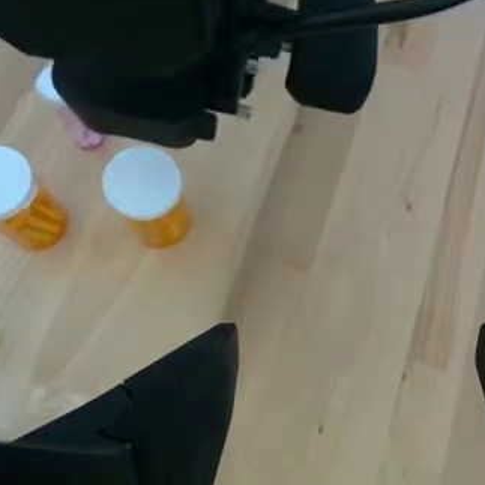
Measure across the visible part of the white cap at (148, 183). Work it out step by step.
Actual size ≈ 4.5 cm
Edges: (102, 183), (182, 183)
Size in pixels = 182 - 102 = 80 px
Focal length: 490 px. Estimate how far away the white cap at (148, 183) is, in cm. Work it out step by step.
Depth = focal length × actual size / size in pixels = 490 × 4.5 / 80 = 27.6 cm
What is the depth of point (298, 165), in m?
0.42
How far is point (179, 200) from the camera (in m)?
0.29
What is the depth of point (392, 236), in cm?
41.5
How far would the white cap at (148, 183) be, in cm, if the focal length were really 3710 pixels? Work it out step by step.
Depth = focal length × actual size / size in pixels = 3710 × 4.5 / 80 = 208.7 cm
